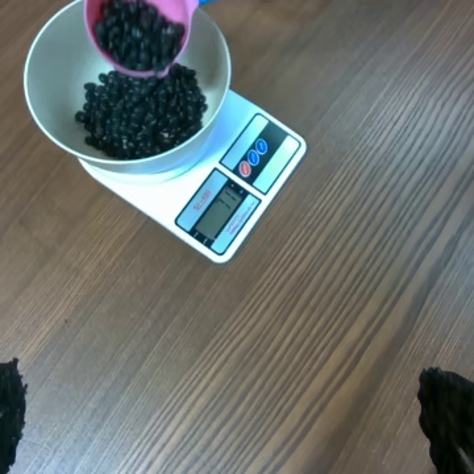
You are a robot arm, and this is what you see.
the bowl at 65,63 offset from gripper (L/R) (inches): left: 5.8
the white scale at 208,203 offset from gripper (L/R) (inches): left: 0.9
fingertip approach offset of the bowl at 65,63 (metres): 0.336
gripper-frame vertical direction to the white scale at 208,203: down
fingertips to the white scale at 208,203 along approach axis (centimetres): 30.5
